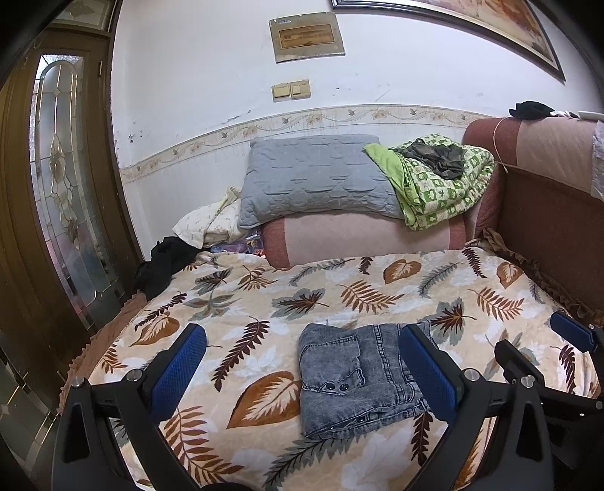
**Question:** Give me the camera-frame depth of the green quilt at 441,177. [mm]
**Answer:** 654

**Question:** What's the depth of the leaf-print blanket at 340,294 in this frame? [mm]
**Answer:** 633

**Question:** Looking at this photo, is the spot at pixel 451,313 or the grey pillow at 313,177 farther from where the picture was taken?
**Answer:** grey pillow at 313,177

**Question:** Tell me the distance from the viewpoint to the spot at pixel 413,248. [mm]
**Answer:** 776

